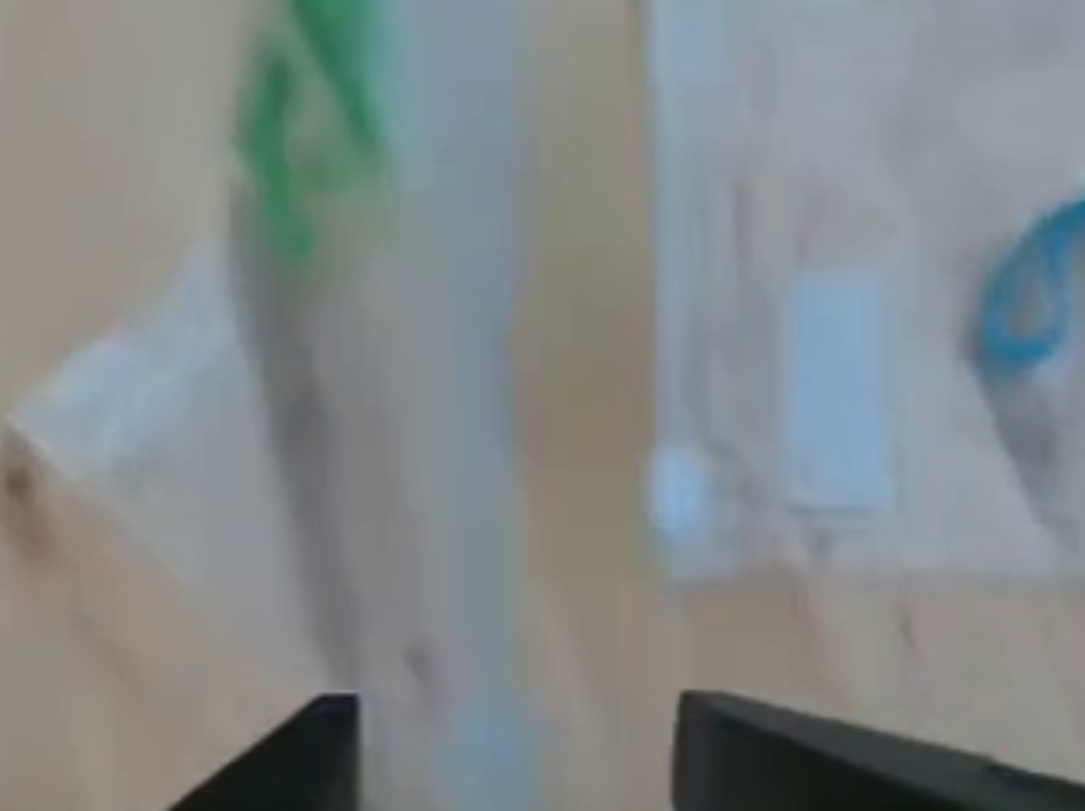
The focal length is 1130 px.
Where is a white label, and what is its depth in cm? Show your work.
Pixel: (837, 455)
Endpoints: (785, 394), (885, 388)
Apparent size = √((885 - 785)² + (394 - 388)²) = 100 px
Physical size ≈ 1.9 cm
Distance from the camera = focal length · physical size / apparent size = 1130 · 1.9 / 100 = 21.5 cm
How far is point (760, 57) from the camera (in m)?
0.229
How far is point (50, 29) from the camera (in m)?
0.243
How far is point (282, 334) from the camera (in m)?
0.220
